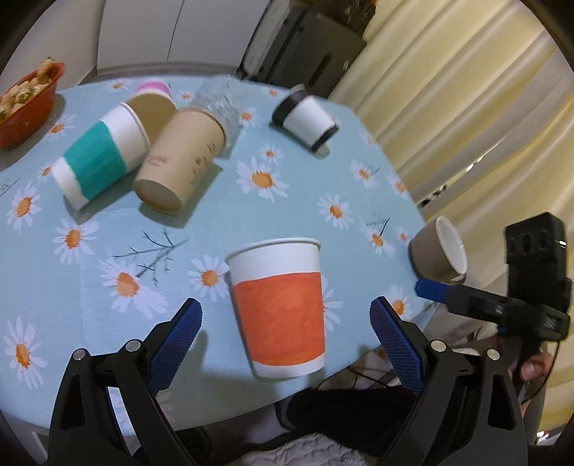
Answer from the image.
Of the spot at x=164, y=402 and the spot at x=310, y=180, the shallower in depth is the spot at x=164, y=402.
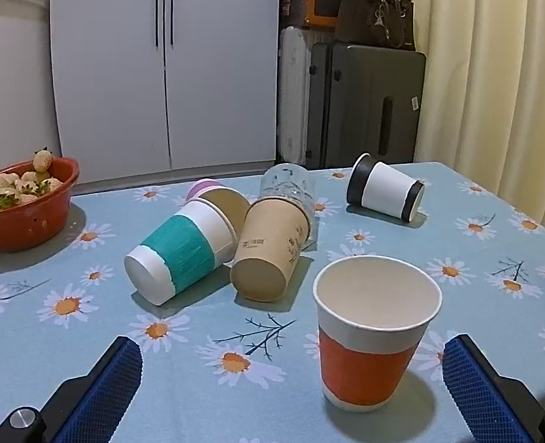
Of the spot at x=476, y=428 and the spot at x=379, y=110, the shallower in depth is the spot at x=476, y=428.
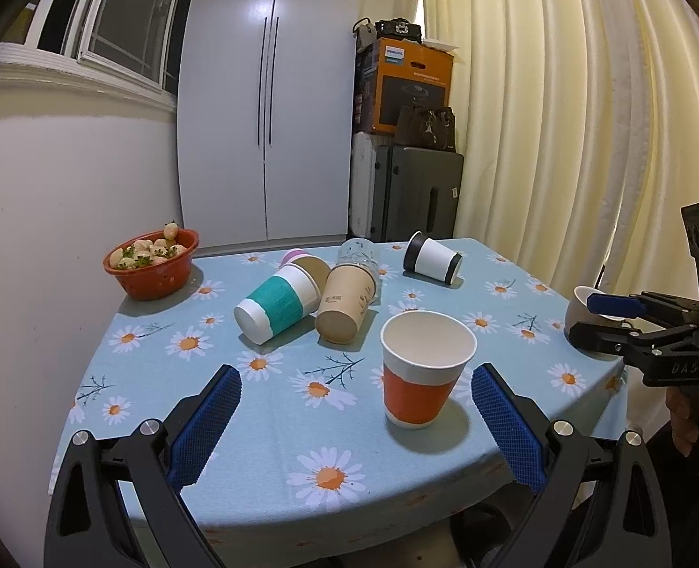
Of the spot at x=433, y=225 and the spot at x=536, y=83, the shallower in depth is the spot at x=536, y=83.
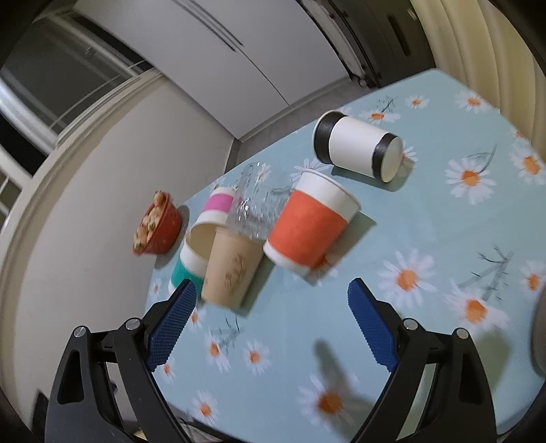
Of the spot at x=223, y=181 and the spot at x=234, y=361, the shallower in depth is the spot at x=234, y=361.
